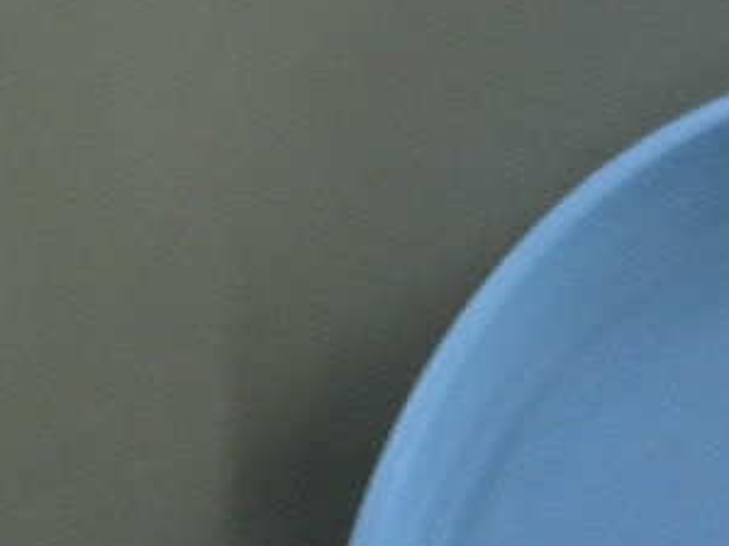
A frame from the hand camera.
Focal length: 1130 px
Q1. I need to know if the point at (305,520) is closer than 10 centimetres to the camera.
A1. Nope

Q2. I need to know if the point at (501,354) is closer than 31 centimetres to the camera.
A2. Yep

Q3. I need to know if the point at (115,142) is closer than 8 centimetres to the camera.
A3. Nope

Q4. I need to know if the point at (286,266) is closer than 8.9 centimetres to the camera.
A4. Nope

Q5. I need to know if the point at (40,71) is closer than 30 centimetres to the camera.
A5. Yep

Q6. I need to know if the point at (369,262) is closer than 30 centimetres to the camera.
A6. Yep

